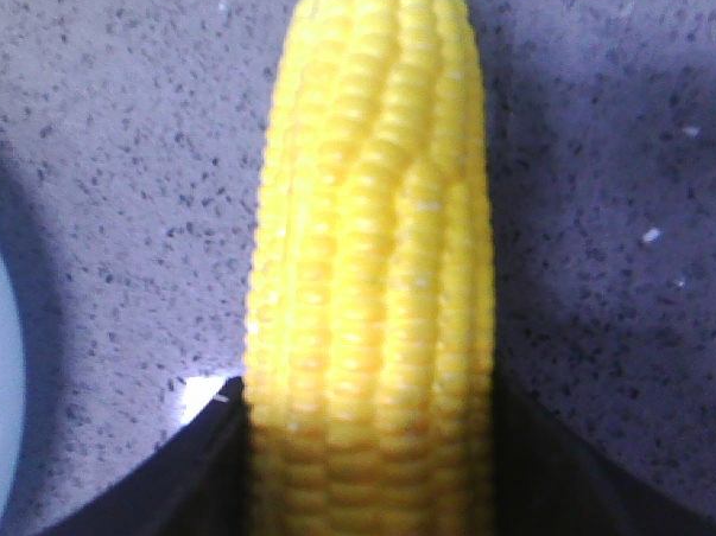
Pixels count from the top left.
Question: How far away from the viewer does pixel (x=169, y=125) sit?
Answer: That's 16.3 centimeters.

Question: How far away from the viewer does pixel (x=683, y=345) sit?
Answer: That's 13.0 centimeters.

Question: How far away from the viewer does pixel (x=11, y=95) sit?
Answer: That's 17.5 centimeters.

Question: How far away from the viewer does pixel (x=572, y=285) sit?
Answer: That's 13.6 centimeters.

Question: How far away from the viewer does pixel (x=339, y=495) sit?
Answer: That's 9.1 centimeters.

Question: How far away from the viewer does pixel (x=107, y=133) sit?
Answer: That's 16.7 centimeters.

